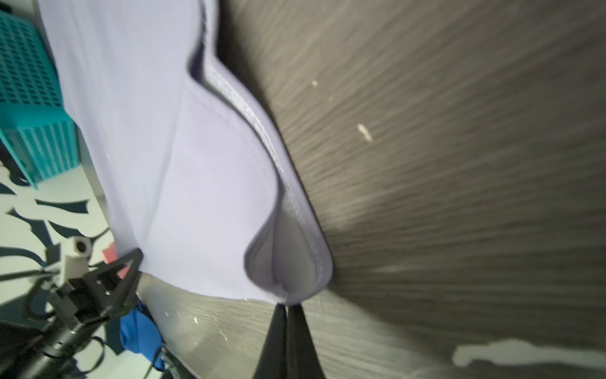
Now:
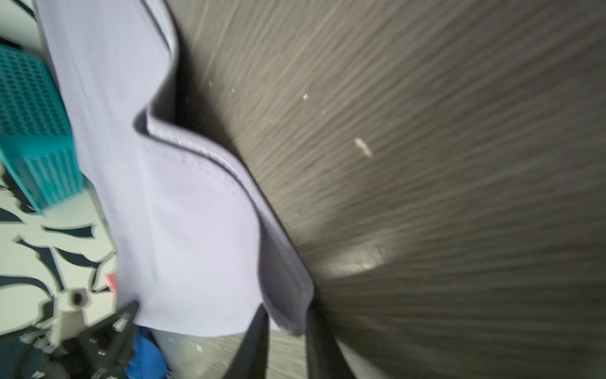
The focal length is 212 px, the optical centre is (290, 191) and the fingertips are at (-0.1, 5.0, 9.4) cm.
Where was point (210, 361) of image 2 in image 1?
[206, 332]
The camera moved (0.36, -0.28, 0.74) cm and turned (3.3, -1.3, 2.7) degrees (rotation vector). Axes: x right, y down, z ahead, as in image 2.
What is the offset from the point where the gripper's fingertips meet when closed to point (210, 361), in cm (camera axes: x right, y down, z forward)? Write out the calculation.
In image 1: (206, 332)
Lens distortion: small
Without the rotation = (206, 332) rotated by (-3.3, 1.3, -2.7) degrees = (215, 353)
Disparity in y = 353 - 361 = -8 px, too small to triangulate
Estimated depth ≈ 24.0 cm
Right of the camera ≈ -9.0 cm
Down from the camera ≈ 18.0 cm
Offset = (right, down, depth) - fingertips = (-9.0, 18.0, 24.0) - (-0.1, 5.0, 9.4) = (-8.9, 13.0, 14.6) cm
Between the fingers? no
